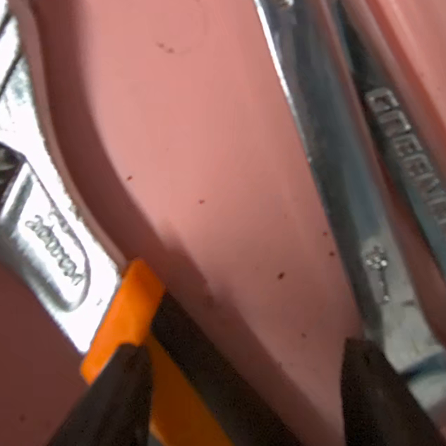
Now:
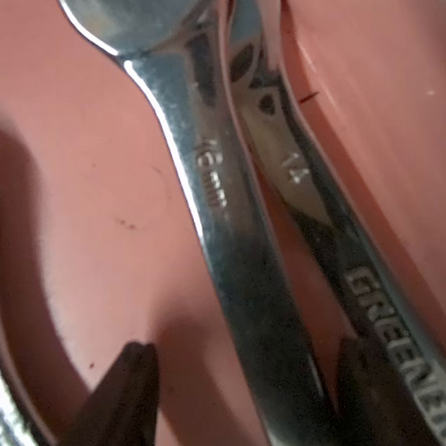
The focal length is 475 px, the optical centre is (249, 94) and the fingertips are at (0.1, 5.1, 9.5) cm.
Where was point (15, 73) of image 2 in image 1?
out of view
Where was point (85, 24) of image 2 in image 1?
out of view
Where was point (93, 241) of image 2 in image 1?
[134, 64]
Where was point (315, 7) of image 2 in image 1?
out of view
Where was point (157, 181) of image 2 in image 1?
[195, 8]
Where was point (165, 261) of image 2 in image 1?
[202, 83]
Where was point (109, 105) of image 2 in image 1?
out of view
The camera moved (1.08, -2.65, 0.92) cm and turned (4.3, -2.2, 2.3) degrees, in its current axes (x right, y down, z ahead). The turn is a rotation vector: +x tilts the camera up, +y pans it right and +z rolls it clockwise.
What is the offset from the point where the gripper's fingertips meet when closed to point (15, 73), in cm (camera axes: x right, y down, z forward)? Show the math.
Match in image 1: out of view, so can't triangulate
Depth ≈ 10.1 cm
Right of the camera = (x - centre x) * depth / focal length = (15 - 249) * 10.1 / 475 = -5.0 cm
Down from the camera = (y - centre y) * depth / focal length = (73 - 94) * 10.1 / 475 = -0.4 cm
From the fingertips = (right, down, depth) - fingertips = (-5.0, -0.4, 10.1) - (0.1, 5.1, 9.5) = (-5.1, -5.5, 0.6) cm
Between the fingers? no
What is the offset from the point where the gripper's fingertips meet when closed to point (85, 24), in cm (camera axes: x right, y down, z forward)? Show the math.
Match in image 1: out of view, so can't triangulate
Depth ≈ 8.0 cm
Right of the camera = (x - centre x) * depth / focal length = (85 - 249) * 8.0 / 475 = -2.8 cm
Down from the camera = (y - centre y) * depth / focal length = (24 - 94) * 8.0 / 475 = -1.2 cm
From the fingertips = (right, down, depth) - fingertips = (-2.8, -1.2, 8.0) - (0.1, 5.1, 9.5) = (-2.9, -6.3, -1.5) cm
Between the fingers? no
